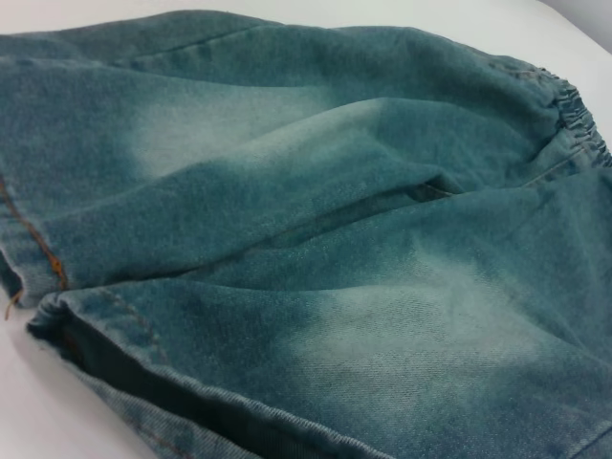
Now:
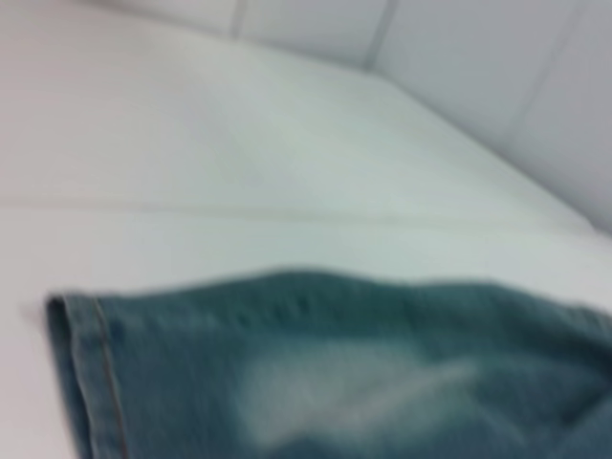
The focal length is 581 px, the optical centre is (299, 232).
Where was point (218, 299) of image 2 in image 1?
[104, 42]
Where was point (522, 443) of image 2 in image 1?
[420, 169]
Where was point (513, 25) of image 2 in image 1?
out of view
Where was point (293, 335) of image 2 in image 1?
[191, 79]
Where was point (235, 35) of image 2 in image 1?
out of view
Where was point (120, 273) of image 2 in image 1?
out of view
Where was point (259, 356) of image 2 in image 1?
[153, 98]
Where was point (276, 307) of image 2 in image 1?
[172, 51]
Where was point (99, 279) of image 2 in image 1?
out of view
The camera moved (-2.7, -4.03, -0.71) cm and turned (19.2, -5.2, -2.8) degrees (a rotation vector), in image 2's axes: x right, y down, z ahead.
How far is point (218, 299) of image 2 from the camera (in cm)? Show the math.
Same point in image 1: (104, 42)
Lens distortion: small
Corrected for the turn = (104, 42) rotated by (-19.2, 5.2, 2.8) degrees = (174, 238)
Shift in y = 238 − 299 = -61 px
Pixels from centre = 238 − 232 = 6 px
Depth = (focal length × move down − pixels from centre × move ahead) ÷ shift = (581 × (-4.03) − 6 × (-0.71)) ÷ (-61) = (-2341.43 − (-4.26)) ÷ (-61) = -2337.17 ÷ (-61) = 38.3 cm
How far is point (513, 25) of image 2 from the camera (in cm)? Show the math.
Same point in image 1: out of view, so can't triangulate
Depth by eye ≈ 109.3 cm
